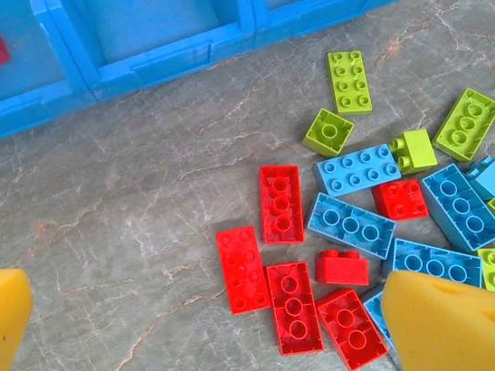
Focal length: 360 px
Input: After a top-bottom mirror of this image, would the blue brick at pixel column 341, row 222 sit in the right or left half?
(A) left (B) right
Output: B
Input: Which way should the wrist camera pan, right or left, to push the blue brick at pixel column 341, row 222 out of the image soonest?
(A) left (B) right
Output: A
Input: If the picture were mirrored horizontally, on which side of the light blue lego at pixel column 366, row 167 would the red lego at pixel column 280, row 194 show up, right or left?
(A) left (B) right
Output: B
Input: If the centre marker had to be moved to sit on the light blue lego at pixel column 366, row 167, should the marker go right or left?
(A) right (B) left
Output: A
